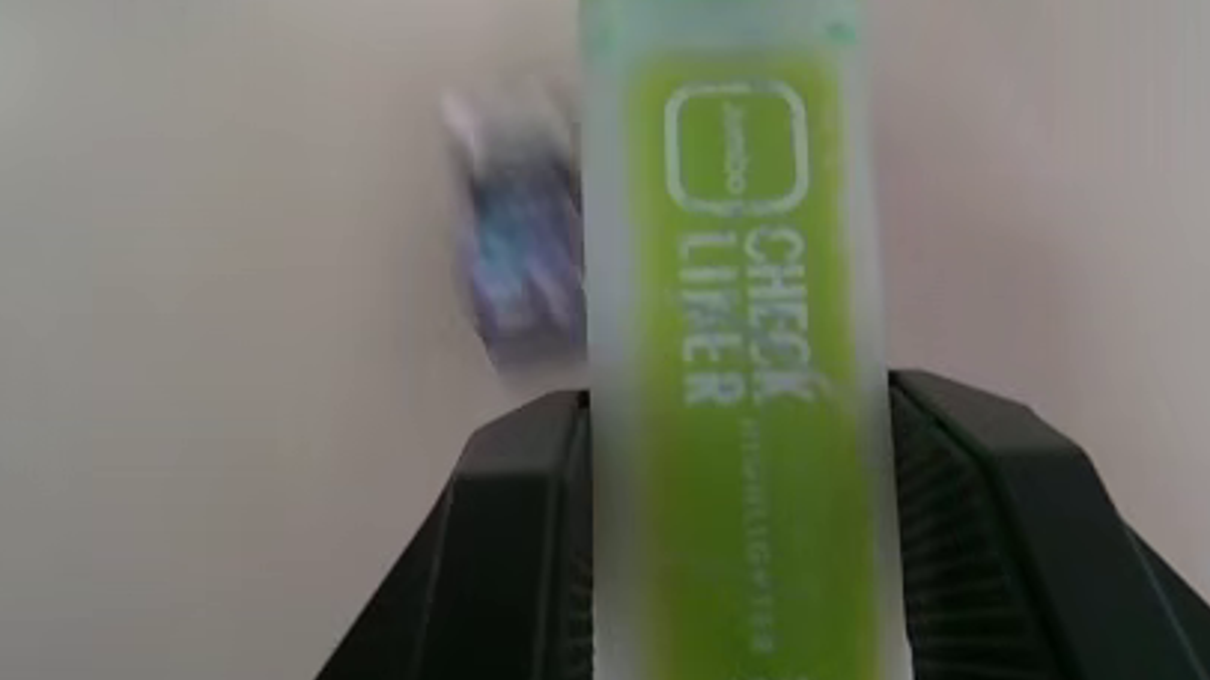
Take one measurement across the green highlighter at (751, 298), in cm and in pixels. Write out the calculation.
Physical span ≈ 2.2 cm
Edges: (591, 308), (877, 292)
Span in pixels = √((877 - 591)² + (308 - 292)²) = 286 px
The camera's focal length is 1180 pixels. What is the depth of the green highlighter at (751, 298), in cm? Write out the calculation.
Distance = focal length × physical span / span in pixels = 1180 × 2.2 / 286 = 9.1 cm
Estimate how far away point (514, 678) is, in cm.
6.2
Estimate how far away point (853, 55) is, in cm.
9.6
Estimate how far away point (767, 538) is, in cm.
8.7
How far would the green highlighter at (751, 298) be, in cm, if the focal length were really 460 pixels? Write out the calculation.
Distance = focal length × physical span / span in pixels = 460 × 2.2 / 286 = 3.5 cm
